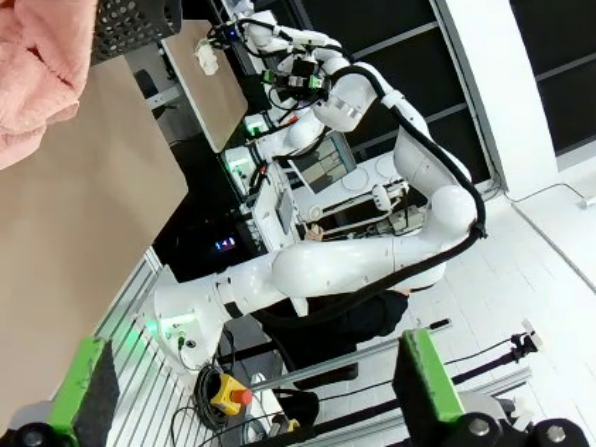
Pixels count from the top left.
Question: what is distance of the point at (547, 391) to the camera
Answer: around 258 cm

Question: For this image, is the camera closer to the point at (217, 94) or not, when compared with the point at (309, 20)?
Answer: yes

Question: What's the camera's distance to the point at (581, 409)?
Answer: around 233 cm

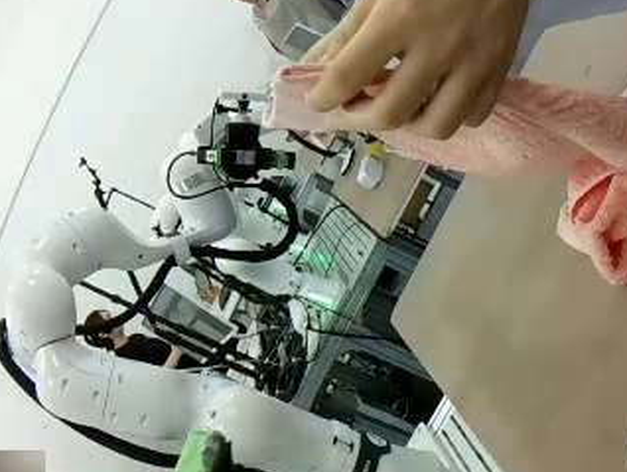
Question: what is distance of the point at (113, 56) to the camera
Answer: around 418 cm

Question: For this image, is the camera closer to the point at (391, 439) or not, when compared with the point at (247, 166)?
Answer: no

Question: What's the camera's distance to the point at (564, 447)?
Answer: around 63 cm

